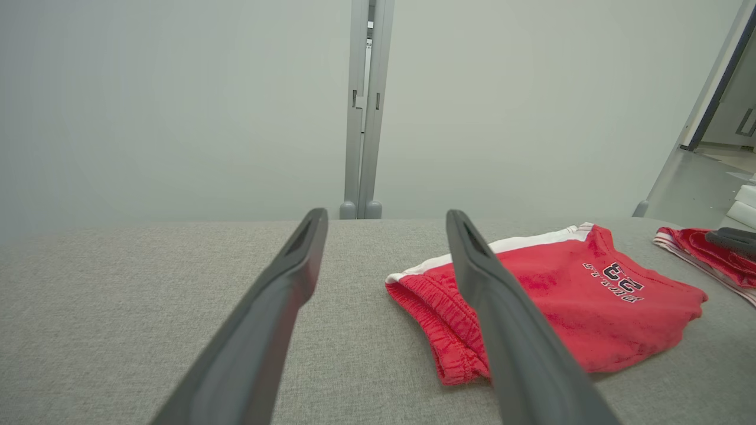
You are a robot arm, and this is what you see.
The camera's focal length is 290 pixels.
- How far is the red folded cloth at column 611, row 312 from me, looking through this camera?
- 8.2 inches
